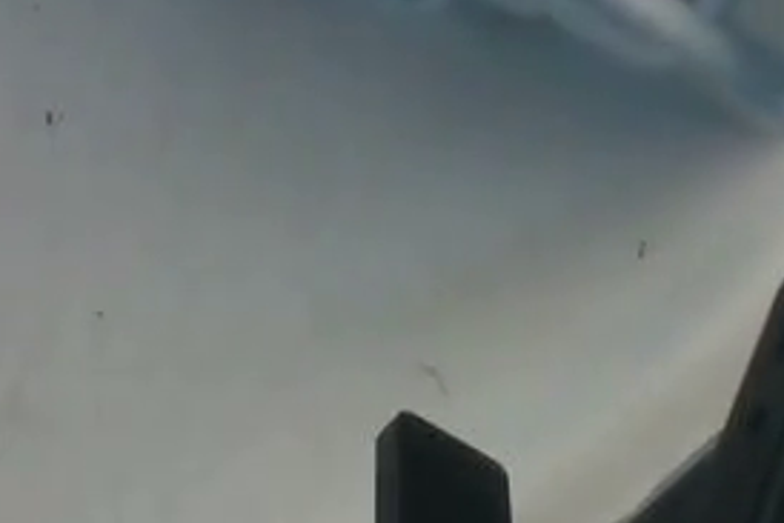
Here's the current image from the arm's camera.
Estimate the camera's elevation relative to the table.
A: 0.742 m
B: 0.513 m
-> B
